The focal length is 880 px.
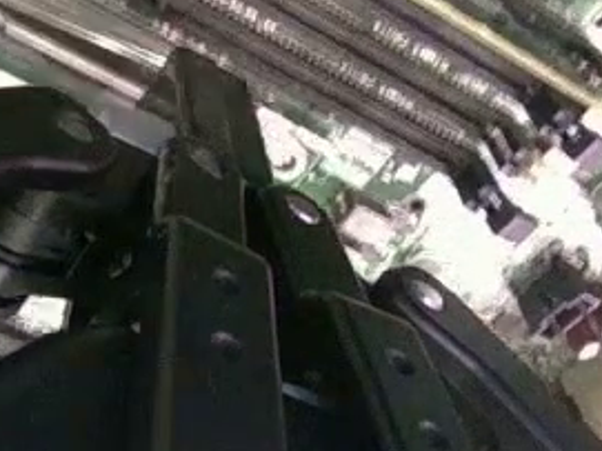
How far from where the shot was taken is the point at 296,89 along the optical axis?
0.175m

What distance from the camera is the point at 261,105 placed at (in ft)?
0.579

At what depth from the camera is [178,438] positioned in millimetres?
70

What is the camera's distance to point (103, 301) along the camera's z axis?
103mm

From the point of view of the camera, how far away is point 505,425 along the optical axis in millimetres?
110

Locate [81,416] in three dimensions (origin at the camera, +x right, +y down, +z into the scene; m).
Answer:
(-0.019, 0.017, 0.076)

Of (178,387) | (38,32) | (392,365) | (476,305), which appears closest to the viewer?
(178,387)

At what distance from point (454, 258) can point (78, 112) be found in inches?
4.71

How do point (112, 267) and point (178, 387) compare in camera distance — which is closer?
point (178, 387)

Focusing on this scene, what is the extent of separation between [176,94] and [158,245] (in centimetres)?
5.1

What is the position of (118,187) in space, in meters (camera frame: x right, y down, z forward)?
(-0.024, -0.005, 0.112)

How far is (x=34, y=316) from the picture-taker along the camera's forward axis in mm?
197

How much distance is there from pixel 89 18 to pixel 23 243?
2.69 inches

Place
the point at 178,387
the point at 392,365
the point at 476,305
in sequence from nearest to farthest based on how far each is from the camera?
the point at 178,387
the point at 392,365
the point at 476,305

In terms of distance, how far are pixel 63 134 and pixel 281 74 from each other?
74 mm

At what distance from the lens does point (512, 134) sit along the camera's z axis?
7.15 inches

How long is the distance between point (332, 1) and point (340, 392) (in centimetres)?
8.9

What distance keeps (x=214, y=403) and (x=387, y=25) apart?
108mm

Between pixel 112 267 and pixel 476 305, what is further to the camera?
pixel 476 305

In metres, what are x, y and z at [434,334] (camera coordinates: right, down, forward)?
(0.016, 0.014, 0.117)

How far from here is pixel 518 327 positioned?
0.227 meters

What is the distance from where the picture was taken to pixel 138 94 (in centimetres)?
16.7

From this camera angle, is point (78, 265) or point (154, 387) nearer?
point (154, 387)
